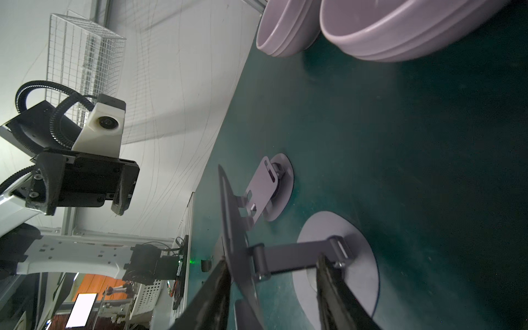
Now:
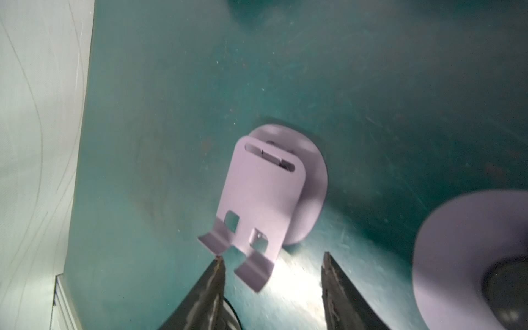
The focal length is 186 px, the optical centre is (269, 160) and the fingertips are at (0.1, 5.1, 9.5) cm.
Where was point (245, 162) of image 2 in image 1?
[262, 169]
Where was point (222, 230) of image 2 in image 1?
[245, 198]
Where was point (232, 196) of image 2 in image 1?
[253, 183]
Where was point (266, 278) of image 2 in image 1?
[249, 228]
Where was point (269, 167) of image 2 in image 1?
[268, 176]
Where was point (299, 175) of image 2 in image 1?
[275, 185]
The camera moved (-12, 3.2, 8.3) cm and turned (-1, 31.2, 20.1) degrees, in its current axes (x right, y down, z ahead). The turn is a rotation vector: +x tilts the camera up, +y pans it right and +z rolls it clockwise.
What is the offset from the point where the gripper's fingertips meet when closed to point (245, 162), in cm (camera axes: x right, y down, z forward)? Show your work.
Same point in image 1: (262, 169)
Lens distortion: small
With the camera's turn undone = (262, 169) rotated by (1, -31.2, -20.1) degrees = (153, 190)
Parallax in x = 153 - 245 = -92 px
Pixels from centre = 153 - 269 = -116 px
Depth = (focal length * move right - pixels from centre * move ahead) / parallax = (186 * (-12) - (-116) * 8.3) / (-92) = (-2232 - (-962.8)) / (-92) = -1269.2 / (-92) = 13.8 cm
Right of the camera = (x - centre x) * depth / focal length = (245 - 269) * 13.8 / 186 = -1.8 cm
Down from the camera = (y - centre y) * depth / focal length = (162 - 160) * 13.8 / 186 = 0.1 cm
From the fingertips = (right, down, depth) - fingertips = (-1.8, 0.1, 13.8) - (0.1, 5.1, 9.5) = (-1.9, -5.0, 4.3) cm
Between the fingers? no
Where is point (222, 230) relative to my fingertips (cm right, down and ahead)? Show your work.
Same point in image 1: (245, 198)
Lens distortion: small
With the camera's turn undone = (245, 198) rotated by (1, -31.2, -20.1) degrees = (144, 231)
Parallax in x = 144 - 222 = -78 px
Pixels from centre = 144 - 269 = -125 px
Depth = (focal length * move right - pixels from centre * move ahead) / parallax = (186 * (-12) - (-125) * 8.3) / (-78) = (-2232 - (-1037.5)) / (-78) = -1194.5 / (-78) = 15.3 cm
Right of the camera ≈ -4.0 cm
Down from the camera ≈ 5.3 cm
From the fingertips = (right, down, depth) - fingertips = (-4.0, 5.3, 15.3) - (0.1, 5.1, 9.5) = (-4.1, 0.2, 5.8) cm
Between the fingers? no
